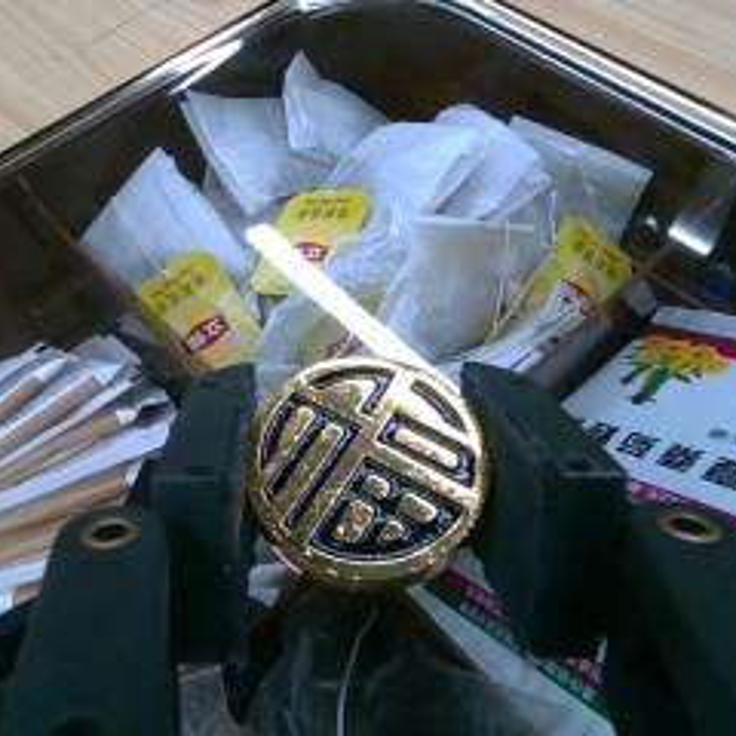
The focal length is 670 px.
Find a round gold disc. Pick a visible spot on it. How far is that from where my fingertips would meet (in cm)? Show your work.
Where the fingertips would meet: at (351, 419), depth ≈ 11.2 cm
Round gold disc: at (366, 470), depth ≈ 8.9 cm
Ahead = object depth − fingertip depth = 8.9 − 11.2 = -2.3 cm
Right of the fingertips ≈ 0.0 cm
Down from the fingertips ≈ 0.5 cm
Total distance = √(ahead² + right² + down²) = √((-2.3)² + 0.0² + 0.5²) = 2.4 cm
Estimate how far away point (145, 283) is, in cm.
17.6
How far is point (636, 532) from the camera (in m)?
0.069
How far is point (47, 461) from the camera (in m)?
0.149
